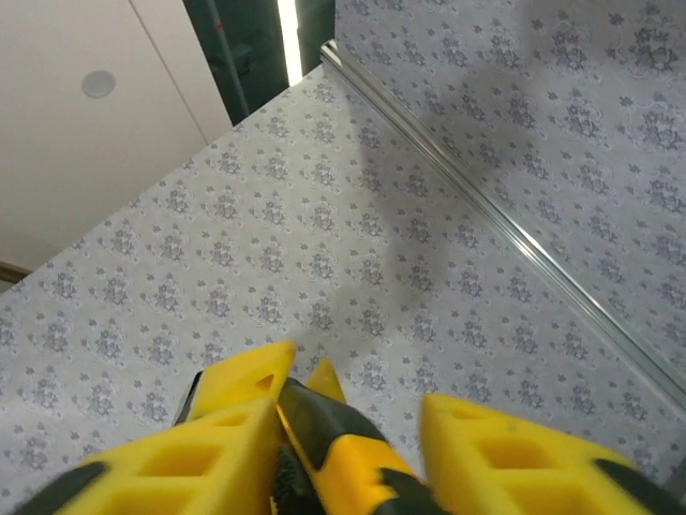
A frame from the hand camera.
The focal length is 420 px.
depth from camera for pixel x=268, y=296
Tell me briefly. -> 71.1 centimetres from the camera.
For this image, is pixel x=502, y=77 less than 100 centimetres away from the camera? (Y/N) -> Y
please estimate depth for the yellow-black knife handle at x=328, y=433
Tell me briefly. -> Close to 8.3 centimetres.
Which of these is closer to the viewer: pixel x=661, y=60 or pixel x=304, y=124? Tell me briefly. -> Pixel x=661, y=60, by the look of it.
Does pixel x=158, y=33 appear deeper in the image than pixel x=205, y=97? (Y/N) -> N
